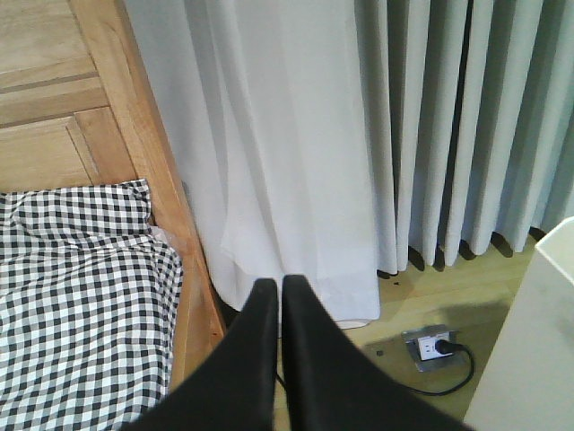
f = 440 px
The point at column 364, row 283 vs the point at column 188, row 258: is the first one nearer the camera? Return JSON.
=> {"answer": false}
how far away is the point at column 158, row 226 from the camera in this shot
Use centimetres. Return JSON.
=> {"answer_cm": 90.7}
From the camera's point of view, which is nearer: the point at column 20, row 93 or the point at column 255, row 196? Return JSON.
=> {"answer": "point at column 20, row 93"}
Which of these is closer to the viewer: the point at column 245, row 221 or the point at column 460, row 197? Return JSON.
=> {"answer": "point at column 245, row 221"}
How much distance lies between the point at column 364, row 283 and the point at column 158, row 226, point to point? Use centimetres. Return JSON.
=> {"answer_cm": 53.4}
